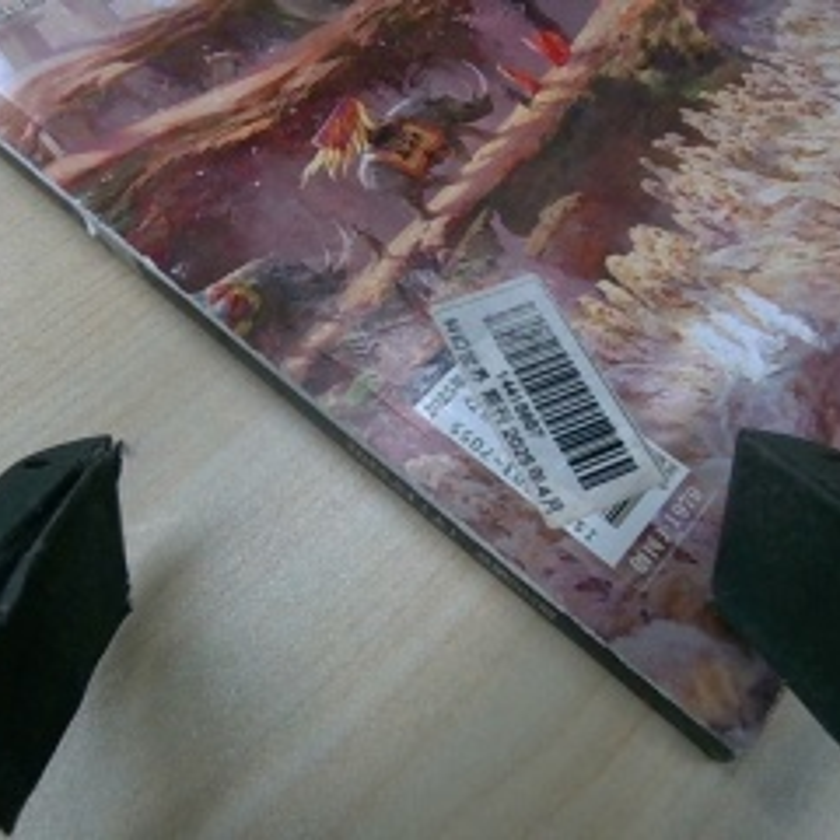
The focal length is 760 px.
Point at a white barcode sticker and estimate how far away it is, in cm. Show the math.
Location: (554, 411)
Edges: (487, 291), (608, 508)
Apparent size = sqrt((608 - 487)**2 + (508 - 291)**2) = 248 px
Actual size ~ 3.9 cm
Depth = focal length * actual size / apparent size = 760 * 3.9 / 248 = 12.0 cm
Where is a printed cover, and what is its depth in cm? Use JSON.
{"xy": [778, 183], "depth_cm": 13.4}
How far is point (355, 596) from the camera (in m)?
0.107
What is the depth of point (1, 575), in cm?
6.7
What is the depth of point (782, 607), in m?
0.078
